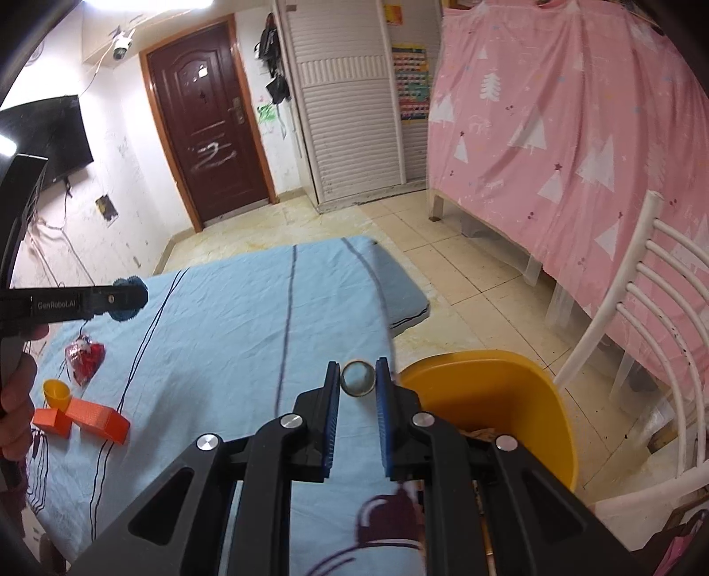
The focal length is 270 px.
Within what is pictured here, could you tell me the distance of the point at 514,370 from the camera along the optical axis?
0.915 ft

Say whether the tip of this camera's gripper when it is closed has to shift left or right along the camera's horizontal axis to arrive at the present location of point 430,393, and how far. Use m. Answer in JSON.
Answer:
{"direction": "right", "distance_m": 0.091}

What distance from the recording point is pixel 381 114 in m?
1.721

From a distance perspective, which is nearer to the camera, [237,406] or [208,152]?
[237,406]

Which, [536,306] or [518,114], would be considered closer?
[518,114]

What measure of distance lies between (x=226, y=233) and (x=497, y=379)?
94.66 inches

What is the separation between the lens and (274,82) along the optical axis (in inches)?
53.53

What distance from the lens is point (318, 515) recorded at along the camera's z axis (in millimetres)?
107

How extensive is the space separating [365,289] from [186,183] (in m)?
2.664

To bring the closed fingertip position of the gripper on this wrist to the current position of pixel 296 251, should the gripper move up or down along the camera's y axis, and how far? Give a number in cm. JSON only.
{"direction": "up", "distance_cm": 9.2}

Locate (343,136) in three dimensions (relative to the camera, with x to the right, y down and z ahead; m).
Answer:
(-0.095, -1.232, 1.758)

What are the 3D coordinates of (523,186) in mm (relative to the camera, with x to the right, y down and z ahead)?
(757, -525, 984)

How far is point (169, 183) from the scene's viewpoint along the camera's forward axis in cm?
193.5

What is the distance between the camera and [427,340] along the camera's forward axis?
1.102 meters

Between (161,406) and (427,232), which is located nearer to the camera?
(161,406)

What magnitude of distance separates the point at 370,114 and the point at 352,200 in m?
0.732

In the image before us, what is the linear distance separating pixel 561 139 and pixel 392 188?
5.141 ft

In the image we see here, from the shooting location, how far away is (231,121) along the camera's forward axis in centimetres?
185.4

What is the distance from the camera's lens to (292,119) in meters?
1.672

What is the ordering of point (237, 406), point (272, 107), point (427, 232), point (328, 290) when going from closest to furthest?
point (237, 406)
point (328, 290)
point (427, 232)
point (272, 107)

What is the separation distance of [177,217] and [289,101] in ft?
5.180

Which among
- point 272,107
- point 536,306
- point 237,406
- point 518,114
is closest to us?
point 237,406

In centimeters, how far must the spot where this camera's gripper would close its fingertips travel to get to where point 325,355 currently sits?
6.3

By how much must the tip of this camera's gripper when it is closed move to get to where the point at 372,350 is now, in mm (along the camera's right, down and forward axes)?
(10, -3, 57)

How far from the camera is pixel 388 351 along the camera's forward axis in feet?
0.612

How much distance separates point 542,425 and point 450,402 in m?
0.135

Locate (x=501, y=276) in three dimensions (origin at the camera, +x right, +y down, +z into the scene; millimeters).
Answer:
(780, -138, 1311)
